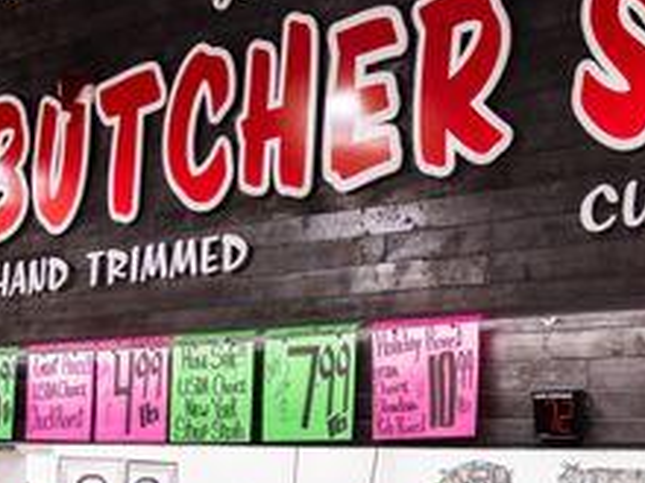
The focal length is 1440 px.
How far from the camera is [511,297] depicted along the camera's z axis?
691cm

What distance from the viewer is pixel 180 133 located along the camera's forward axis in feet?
29.1

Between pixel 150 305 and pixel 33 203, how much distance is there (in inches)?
56.7

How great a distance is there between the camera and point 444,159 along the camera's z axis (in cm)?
734

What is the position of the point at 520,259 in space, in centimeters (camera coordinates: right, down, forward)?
(96, 8, 692)

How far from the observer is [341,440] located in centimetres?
789

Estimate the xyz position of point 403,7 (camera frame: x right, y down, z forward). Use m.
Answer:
(0.44, -1.24, 7.76)

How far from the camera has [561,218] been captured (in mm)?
6774

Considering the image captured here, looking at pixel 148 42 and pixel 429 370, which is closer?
pixel 429 370

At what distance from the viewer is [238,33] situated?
28.6 feet

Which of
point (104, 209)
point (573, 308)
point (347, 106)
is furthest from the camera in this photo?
point (104, 209)

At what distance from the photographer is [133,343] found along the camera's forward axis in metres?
9.27

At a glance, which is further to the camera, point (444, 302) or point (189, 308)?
point (189, 308)

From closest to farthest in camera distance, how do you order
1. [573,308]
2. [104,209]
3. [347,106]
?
[573,308], [347,106], [104,209]

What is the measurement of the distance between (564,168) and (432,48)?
1.13m

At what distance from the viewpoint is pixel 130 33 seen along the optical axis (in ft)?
30.9

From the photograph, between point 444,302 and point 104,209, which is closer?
point 444,302

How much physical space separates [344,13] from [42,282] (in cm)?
293

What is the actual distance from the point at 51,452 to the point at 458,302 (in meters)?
11.0

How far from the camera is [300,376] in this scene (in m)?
8.17

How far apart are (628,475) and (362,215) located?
23.8ft

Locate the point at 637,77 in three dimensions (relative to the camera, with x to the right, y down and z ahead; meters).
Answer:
(1.44, -0.75, 6.56)

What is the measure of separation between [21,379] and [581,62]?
16.5ft
